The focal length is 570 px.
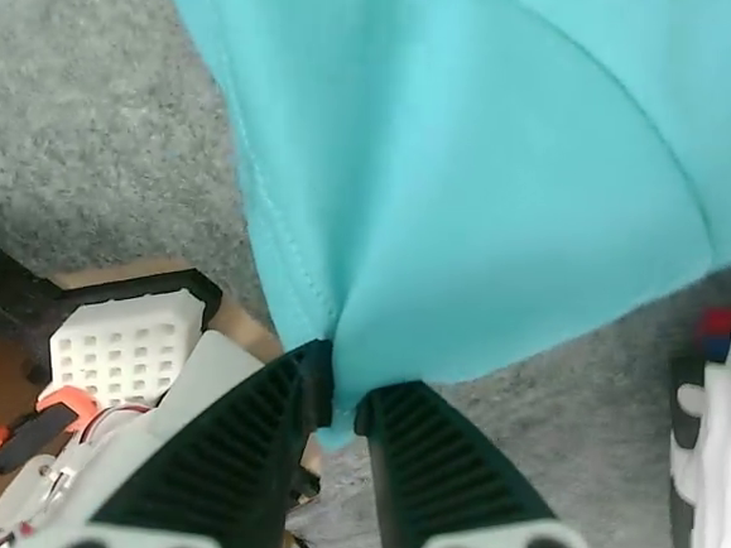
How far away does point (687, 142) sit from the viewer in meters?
0.147

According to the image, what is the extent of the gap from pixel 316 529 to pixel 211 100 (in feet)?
0.703

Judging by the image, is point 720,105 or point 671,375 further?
point 671,375

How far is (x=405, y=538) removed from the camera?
8.0 cm

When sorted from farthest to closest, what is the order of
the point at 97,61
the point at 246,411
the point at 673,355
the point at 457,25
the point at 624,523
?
the point at 624,523 > the point at 673,355 > the point at 97,61 > the point at 457,25 > the point at 246,411

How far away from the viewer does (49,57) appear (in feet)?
0.570

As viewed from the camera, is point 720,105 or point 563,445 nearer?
point 720,105

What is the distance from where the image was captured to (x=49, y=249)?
0.215m

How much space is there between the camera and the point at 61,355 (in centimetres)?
22.1

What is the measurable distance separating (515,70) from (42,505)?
21.3cm

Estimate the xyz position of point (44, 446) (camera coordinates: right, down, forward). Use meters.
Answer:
(-0.131, 0.070, 0.237)

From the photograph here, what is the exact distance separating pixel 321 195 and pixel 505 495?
3.39 inches

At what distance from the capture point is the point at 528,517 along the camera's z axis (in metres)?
0.082

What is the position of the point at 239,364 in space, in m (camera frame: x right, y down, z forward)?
(-0.049, 0.035, 0.225)

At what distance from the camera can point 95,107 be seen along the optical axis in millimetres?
181

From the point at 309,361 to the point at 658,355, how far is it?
5.42 inches

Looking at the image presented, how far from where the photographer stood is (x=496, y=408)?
0.738 feet

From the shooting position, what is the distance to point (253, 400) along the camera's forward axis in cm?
10.9

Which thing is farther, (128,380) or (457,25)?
(128,380)

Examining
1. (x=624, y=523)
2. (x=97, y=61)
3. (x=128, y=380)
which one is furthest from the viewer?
(x=624, y=523)

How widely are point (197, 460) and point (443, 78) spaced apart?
0.333 ft

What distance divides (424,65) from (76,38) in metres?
0.106

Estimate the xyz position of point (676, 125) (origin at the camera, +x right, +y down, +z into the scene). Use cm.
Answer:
(8.0, -3.8, 14.5)
